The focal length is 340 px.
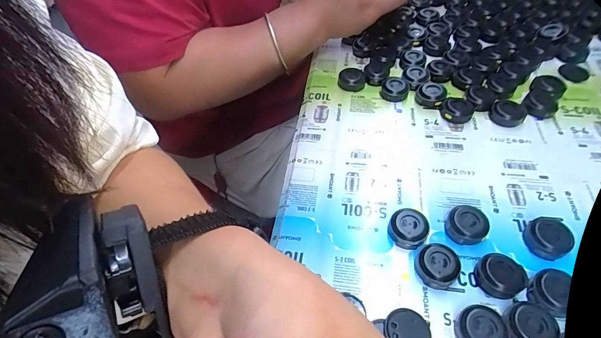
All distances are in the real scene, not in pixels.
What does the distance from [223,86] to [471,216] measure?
0.958 feet

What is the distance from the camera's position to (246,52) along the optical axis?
38.6 centimetres

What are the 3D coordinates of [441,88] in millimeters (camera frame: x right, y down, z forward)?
(147, -83, 355)

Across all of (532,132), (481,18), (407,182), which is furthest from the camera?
(481,18)

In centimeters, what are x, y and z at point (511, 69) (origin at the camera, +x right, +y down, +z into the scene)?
(23.0, -10.9, 37.2)

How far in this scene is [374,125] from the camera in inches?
13.81

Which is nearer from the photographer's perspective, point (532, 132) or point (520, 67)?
point (532, 132)

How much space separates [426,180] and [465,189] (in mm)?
33

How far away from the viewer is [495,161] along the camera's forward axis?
1.014ft

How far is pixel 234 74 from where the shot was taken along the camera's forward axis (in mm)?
396

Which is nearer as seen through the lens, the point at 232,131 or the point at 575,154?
the point at 575,154

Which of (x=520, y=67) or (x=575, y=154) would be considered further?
(x=520, y=67)

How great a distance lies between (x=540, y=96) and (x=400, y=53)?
153 millimetres

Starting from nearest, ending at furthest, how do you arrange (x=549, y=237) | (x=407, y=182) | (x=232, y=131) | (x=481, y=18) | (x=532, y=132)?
(x=549, y=237) → (x=407, y=182) → (x=532, y=132) → (x=481, y=18) → (x=232, y=131)

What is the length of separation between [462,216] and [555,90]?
0.201 m

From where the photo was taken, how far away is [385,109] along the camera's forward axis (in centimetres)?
36.8

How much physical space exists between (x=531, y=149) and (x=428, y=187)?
0.112 meters

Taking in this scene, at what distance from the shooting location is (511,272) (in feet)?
0.772

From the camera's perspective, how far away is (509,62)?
1.250 ft

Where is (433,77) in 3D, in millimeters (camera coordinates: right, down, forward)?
(148, -102, 382)

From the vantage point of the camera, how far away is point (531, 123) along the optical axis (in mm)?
335

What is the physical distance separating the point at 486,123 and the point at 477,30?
161mm

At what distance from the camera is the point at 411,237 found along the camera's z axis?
255 millimetres
